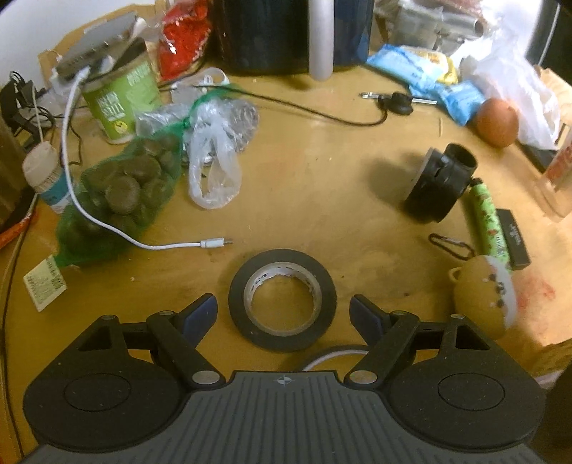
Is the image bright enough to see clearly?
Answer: Yes, the scene is well lit and the tabletop is easy to see.
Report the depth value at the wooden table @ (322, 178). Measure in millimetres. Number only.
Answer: 205
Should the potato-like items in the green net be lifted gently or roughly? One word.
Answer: Gently
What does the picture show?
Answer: A black gripper reaches over a cluttered wooden table with dark rings, cables, plastic bags and a green net of round brown items.
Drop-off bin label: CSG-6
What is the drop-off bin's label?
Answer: It is CSG-6
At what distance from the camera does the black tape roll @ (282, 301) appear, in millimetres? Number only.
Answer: 162
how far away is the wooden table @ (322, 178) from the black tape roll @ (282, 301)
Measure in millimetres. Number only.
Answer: 101
